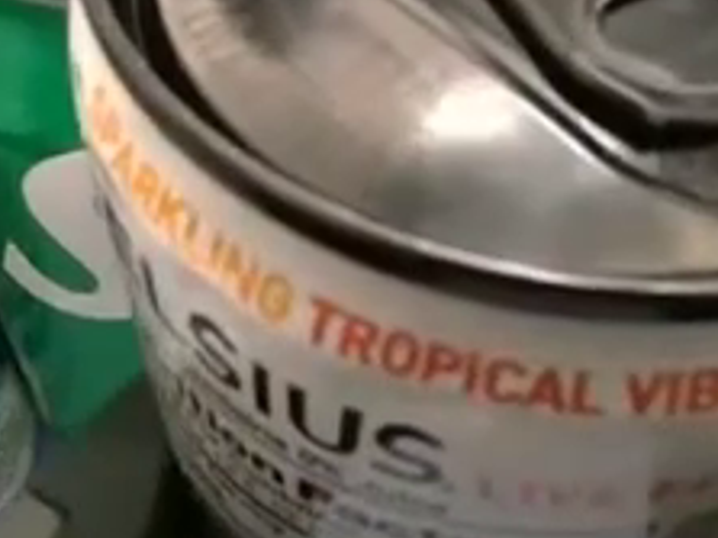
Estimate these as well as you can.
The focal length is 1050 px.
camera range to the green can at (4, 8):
10.2cm
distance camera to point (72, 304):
13.6cm
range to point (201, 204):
5.2cm
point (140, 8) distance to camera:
6.2cm
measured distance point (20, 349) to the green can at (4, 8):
7.1cm
